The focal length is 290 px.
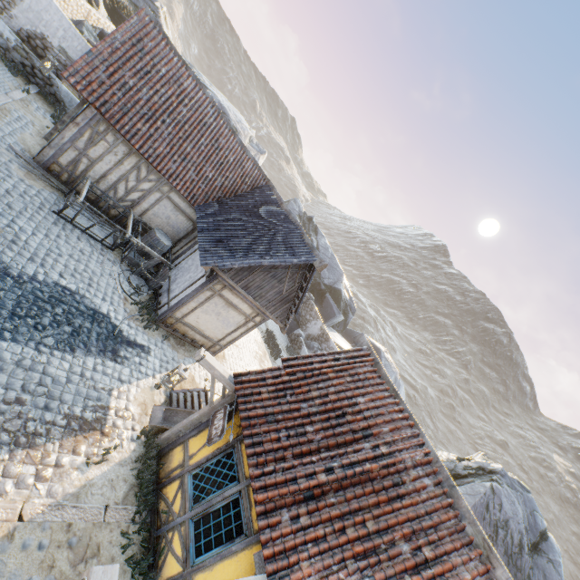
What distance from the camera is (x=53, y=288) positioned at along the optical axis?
7.59m

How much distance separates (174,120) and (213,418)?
1081 centimetres

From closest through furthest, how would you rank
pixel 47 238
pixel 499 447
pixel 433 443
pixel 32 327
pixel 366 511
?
1. pixel 366 511
2. pixel 32 327
3. pixel 47 238
4. pixel 433 443
5. pixel 499 447

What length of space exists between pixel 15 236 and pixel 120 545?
7.63 meters

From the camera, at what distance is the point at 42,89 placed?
12.9 m

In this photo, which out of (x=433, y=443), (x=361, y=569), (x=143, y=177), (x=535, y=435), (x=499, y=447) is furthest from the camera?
(x=535, y=435)

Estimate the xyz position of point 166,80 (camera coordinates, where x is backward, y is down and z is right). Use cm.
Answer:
(-1090, -788, -465)

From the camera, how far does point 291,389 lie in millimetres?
6793

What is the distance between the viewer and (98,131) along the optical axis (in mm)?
9688

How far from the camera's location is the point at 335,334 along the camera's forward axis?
91.2 feet

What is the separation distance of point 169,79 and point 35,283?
882cm

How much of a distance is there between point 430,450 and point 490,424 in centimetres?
7702

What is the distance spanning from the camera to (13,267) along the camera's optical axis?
275 inches

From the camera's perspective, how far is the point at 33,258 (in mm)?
7633

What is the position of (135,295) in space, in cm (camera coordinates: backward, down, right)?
(-1027, 21, -547)

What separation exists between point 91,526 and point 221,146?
1320 centimetres

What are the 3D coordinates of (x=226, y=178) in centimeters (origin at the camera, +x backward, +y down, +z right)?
(-1324, -511, -292)

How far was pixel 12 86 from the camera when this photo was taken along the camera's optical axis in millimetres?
11336

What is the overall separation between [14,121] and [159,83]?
17.0 ft

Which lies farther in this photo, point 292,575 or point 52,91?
point 52,91

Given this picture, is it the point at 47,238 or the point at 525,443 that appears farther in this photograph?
the point at 525,443

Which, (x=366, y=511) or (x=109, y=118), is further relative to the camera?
(x=109, y=118)

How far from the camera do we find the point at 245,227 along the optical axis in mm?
11141
